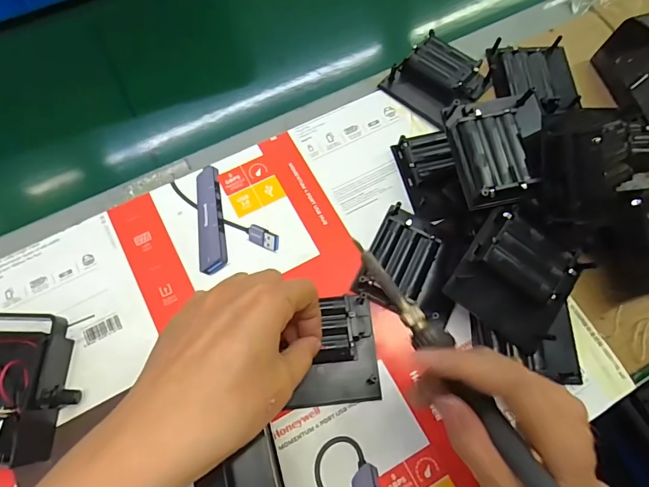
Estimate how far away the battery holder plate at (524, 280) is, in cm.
29.6
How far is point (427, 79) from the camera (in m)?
0.381
